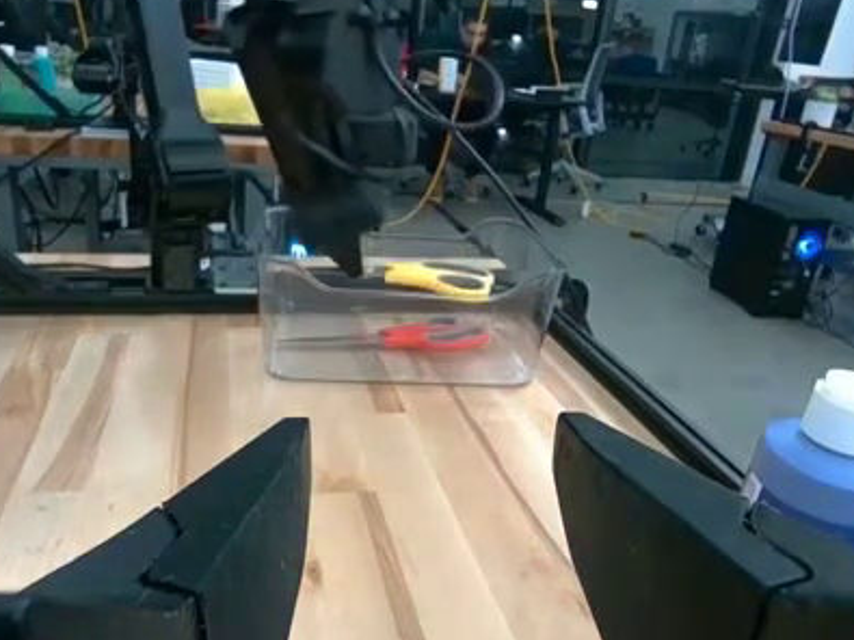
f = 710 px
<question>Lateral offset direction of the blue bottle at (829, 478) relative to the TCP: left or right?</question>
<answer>right</answer>
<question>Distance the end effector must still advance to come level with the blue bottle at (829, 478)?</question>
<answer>roughly 0.122 metres</answer>
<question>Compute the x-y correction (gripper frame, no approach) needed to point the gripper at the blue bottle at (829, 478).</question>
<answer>0.149 metres right / 0.079 metres down</answer>
